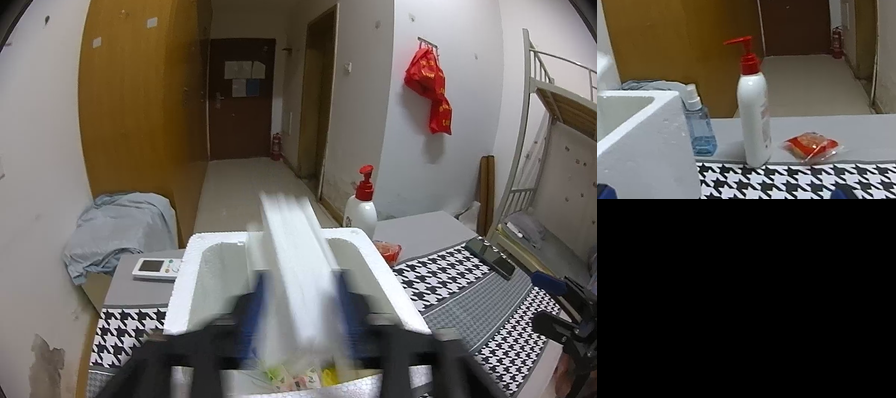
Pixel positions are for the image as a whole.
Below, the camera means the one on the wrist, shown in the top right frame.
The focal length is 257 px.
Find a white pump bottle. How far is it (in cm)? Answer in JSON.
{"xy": [754, 117], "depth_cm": 36.4}
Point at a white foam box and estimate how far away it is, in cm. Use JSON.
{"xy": [647, 175], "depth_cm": 25.0}
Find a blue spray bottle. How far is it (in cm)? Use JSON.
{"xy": [698, 129], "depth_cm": 44.0}
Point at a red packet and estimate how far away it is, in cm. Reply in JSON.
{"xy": [812, 146], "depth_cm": 38.8}
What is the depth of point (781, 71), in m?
3.205
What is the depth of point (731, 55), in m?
2.212
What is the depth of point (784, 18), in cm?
355.9
